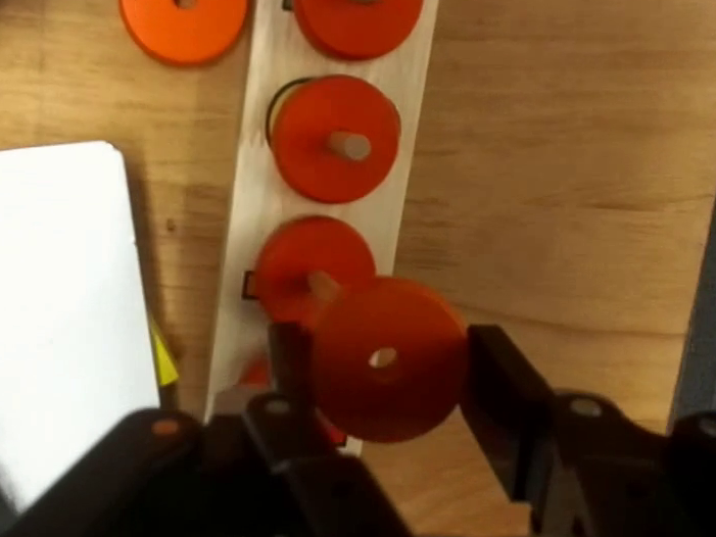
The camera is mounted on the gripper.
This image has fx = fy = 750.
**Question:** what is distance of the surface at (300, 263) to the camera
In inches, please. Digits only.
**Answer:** 8.7

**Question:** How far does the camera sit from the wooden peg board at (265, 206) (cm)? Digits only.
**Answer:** 22.4

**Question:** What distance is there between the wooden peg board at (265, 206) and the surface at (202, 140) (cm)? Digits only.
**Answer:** 2.8

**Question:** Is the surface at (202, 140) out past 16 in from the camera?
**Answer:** No.

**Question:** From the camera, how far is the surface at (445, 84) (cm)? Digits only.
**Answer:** 24.3

